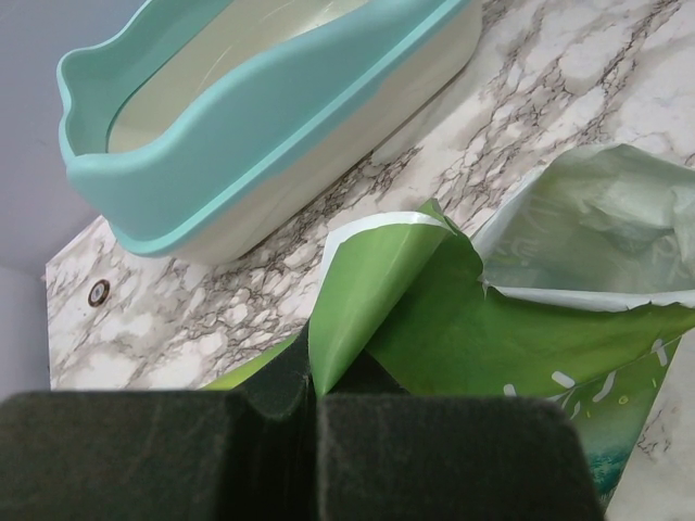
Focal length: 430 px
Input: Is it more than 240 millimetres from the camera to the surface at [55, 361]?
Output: Yep
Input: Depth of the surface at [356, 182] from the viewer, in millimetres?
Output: 453 millimetres
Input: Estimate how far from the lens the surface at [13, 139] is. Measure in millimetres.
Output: 554 millimetres
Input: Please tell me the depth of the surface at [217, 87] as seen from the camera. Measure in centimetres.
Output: 34.0 centimetres
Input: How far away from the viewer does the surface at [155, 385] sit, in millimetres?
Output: 467 millimetres
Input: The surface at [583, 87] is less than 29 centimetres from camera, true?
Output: Nope
